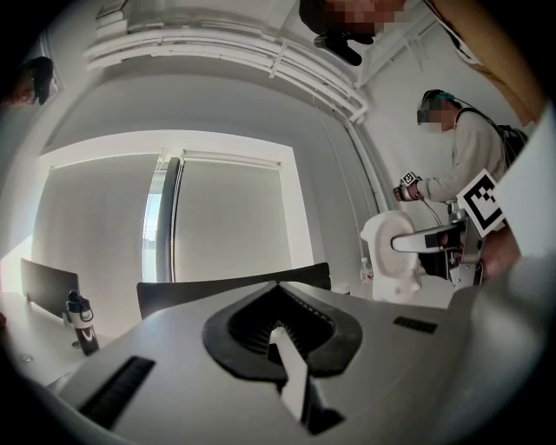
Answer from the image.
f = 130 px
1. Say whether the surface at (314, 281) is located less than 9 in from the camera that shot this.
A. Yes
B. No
B. No
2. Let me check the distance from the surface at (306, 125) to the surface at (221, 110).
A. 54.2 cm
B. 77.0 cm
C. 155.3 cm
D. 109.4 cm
B. 77.0 cm
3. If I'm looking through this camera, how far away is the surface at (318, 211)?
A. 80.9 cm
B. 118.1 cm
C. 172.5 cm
A. 80.9 cm
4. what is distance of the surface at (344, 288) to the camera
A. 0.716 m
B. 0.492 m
B. 0.492 m
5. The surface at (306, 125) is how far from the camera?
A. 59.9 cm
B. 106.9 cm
B. 106.9 cm
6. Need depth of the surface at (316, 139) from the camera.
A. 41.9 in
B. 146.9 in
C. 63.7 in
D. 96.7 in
A. 41.9 in
